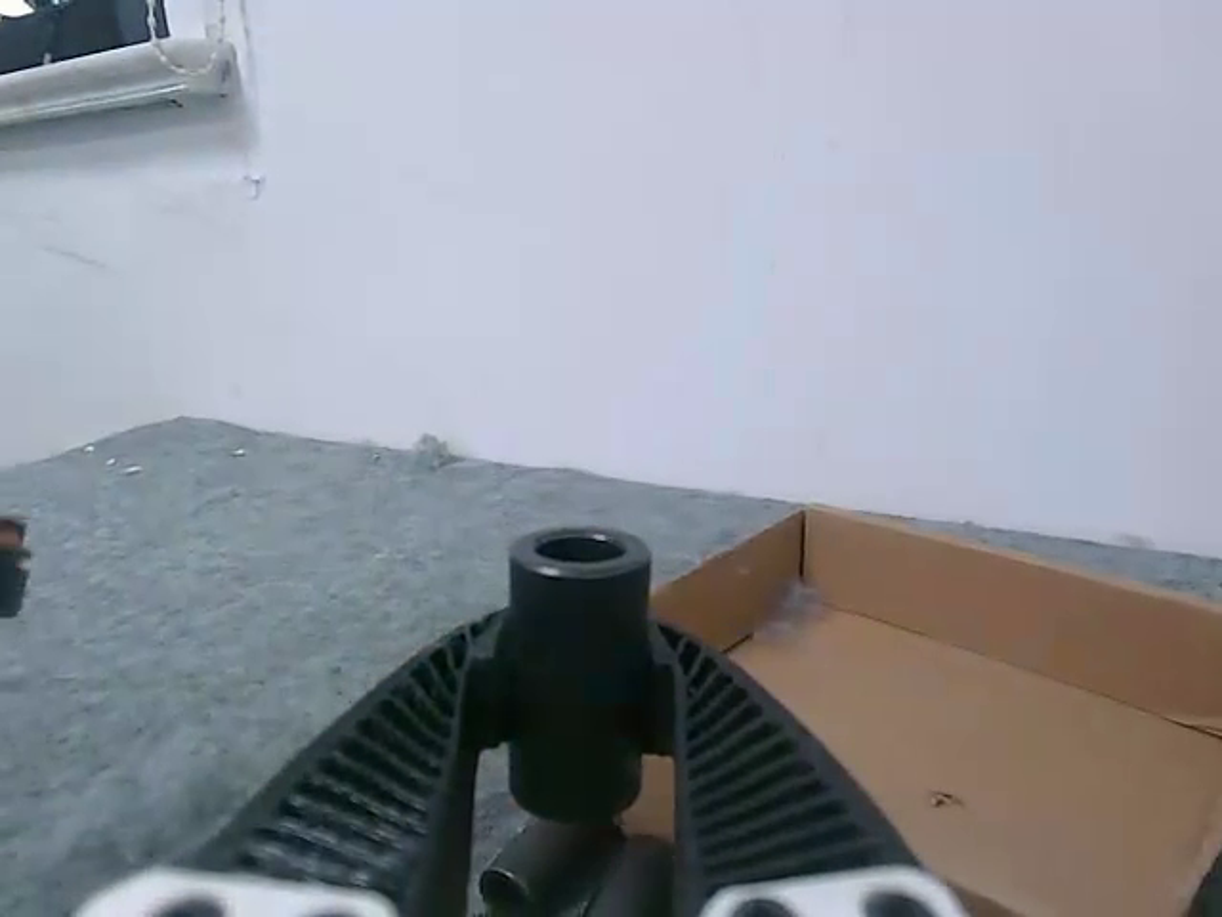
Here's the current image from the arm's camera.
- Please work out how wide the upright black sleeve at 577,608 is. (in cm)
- 2.1 cm
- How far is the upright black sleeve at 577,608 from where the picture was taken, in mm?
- 110 mm
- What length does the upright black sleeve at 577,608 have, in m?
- 0.040 m
